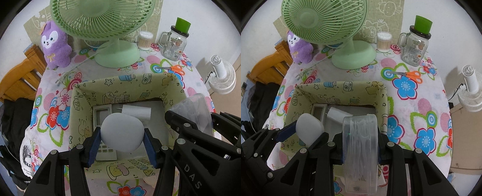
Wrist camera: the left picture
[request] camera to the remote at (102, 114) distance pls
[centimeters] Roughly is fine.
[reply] Roughly 20 cm from the viewpoint.
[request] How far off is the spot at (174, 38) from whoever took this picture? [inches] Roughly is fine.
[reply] Roughly 9 in from the viewpoint.
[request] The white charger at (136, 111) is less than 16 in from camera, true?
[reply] Yes.
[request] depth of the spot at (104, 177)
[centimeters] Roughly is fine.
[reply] Somewhere near 9 cm.
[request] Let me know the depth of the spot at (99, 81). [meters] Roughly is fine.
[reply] Somewhere near 0.15 m.
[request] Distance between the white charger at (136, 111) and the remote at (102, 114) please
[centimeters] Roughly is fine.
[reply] approx 7 cm
